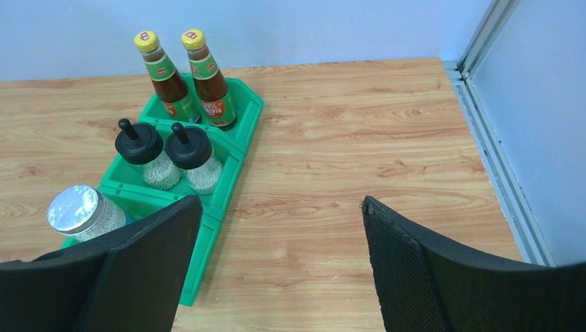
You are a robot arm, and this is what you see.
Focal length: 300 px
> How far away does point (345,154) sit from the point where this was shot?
~53.0 centimeters
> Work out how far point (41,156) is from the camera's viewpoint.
~56.0 centimeters
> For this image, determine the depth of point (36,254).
~46.5 centimeters
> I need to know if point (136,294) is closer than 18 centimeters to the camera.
yes
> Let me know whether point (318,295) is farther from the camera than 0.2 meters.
yes
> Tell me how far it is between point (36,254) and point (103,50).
~40.4 centimeters
